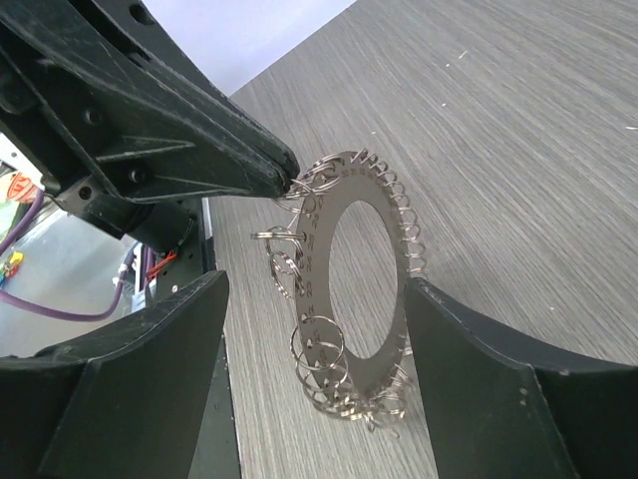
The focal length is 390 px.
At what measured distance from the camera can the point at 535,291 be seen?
25.3 centimetres

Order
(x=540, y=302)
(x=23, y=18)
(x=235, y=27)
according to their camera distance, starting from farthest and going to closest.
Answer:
1. (x=235, y=27)
2. (x=540, y=302)
3. (x=23, y=18)

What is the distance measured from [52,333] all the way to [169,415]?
55.1cm

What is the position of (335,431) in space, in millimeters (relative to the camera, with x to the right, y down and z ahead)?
(10, 135, 272)

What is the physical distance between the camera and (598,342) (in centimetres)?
22.2

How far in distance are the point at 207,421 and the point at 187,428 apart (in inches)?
9.90

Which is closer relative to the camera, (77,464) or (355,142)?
(77,464)

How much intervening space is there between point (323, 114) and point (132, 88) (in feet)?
1.16

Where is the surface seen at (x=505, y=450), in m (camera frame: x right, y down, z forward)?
(0.034, 0.038, 0.070)

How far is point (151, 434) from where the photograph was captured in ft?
0.28

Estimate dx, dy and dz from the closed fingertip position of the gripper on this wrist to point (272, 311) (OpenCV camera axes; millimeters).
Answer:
(-41, 48, 205)

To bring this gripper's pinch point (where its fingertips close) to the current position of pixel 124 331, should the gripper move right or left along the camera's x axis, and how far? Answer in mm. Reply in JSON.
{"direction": "left", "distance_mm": 42}

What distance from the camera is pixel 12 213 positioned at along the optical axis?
76.7 centimetres

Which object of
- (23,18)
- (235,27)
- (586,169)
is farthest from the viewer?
(235,27)

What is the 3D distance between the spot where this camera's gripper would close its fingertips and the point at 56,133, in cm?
12.4

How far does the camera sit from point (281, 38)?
2.032 ft

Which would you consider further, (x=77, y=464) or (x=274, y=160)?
(x=274, y=160)

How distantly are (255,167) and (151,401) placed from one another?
85 millimetres

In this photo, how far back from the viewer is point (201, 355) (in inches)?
4.75

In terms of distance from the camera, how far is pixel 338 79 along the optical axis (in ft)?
1.60

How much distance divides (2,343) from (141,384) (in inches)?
26.96

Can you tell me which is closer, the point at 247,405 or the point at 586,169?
the point at 586,169

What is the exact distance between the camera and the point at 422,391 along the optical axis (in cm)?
12.4

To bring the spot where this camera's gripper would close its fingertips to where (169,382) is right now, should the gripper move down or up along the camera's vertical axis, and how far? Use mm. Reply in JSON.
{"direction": "down", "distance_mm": 17}

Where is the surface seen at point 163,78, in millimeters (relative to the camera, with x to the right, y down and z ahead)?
(-56, -57, 138)

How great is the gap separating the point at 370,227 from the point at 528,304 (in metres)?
0.14

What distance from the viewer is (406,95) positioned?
0.41 meters
